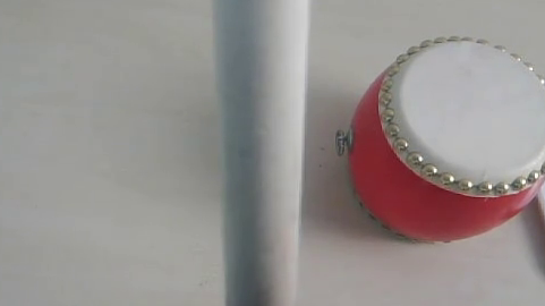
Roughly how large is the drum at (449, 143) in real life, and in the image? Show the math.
Physical span: about 14.5 cm
Opposite edges: (391, 228), (513, 54)
Span in pixels = sqrt((513 - 391)^2 + (228 - 54)^2) = 213 px
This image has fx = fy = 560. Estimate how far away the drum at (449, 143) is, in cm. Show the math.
Distance from the camera = focal length * physical span / span in pixels = 560 * 14.5 / 213 = 38.1 cm
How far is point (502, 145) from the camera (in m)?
0.355
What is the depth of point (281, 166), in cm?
8.7
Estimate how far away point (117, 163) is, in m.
0.451
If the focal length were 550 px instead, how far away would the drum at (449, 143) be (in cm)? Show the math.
Distance from the camera = focal length * physical span / span in pixels = 550 * 14.5 / 213 = 37.4 cm
